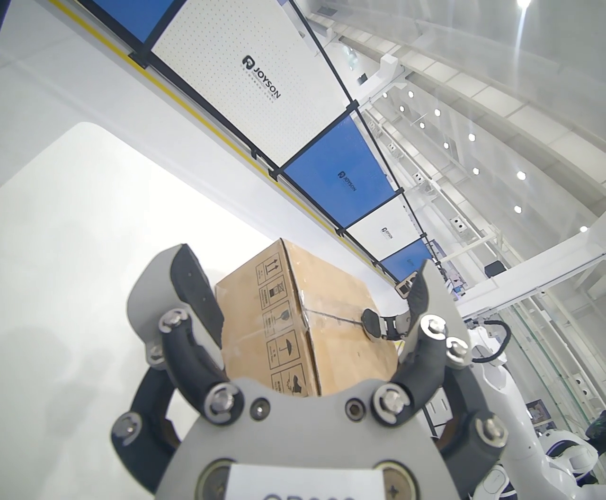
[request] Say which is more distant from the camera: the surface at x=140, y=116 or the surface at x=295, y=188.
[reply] surface at x=295, y=188
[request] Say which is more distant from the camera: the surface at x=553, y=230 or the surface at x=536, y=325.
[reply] surface at x=536, y=325
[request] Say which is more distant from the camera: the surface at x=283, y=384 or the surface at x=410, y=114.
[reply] surface at x=410, y=114
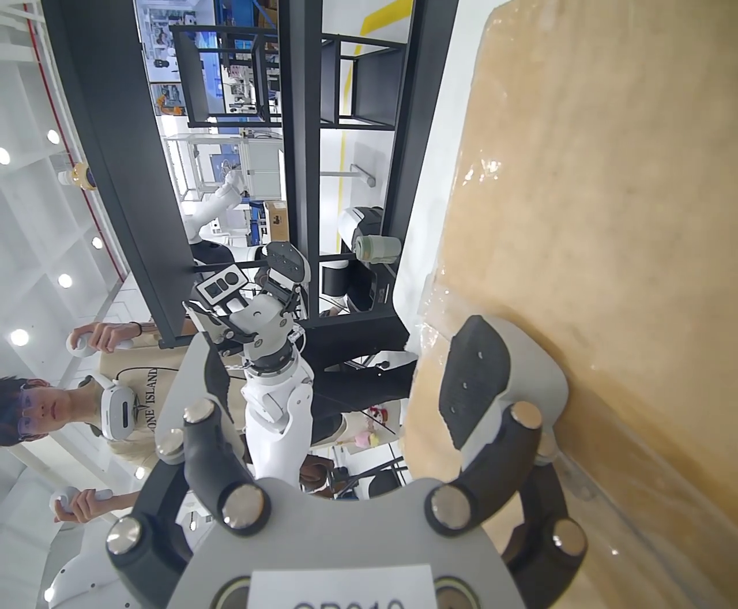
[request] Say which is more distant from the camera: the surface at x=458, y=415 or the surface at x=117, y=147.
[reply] surface at x=117, y=147
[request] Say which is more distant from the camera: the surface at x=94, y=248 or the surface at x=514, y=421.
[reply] surface at x=94, y=248
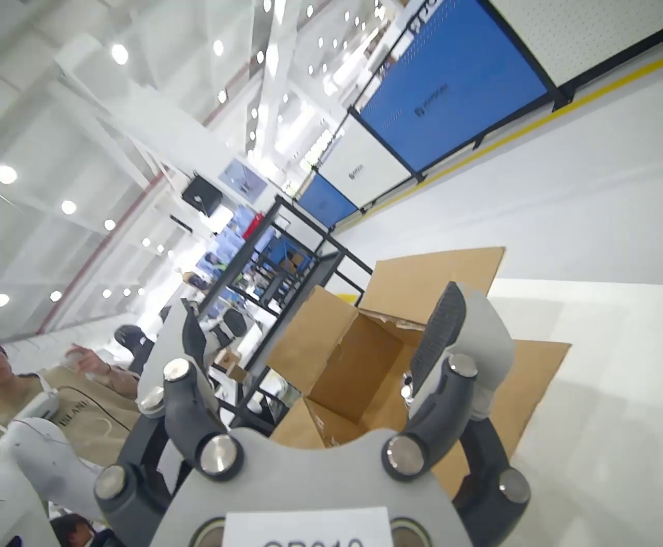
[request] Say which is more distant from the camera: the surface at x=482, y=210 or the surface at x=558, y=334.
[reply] surface at x=482, y=210
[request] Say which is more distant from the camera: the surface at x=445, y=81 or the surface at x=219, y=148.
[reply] surface at x=219, y=148
